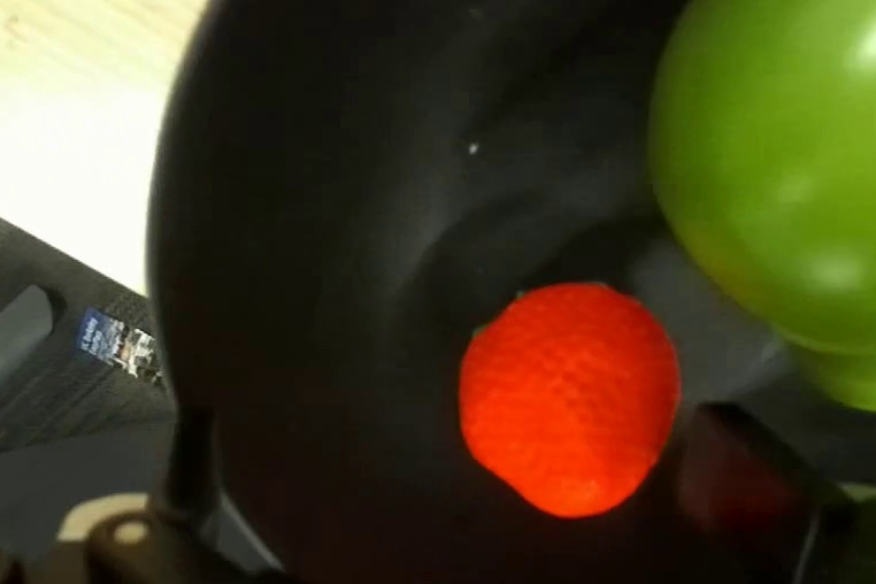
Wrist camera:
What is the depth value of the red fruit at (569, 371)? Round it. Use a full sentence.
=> Measured from the camera, the red fruit at (569, 371) is 17 cm away.
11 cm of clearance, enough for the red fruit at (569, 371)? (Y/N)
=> Y.
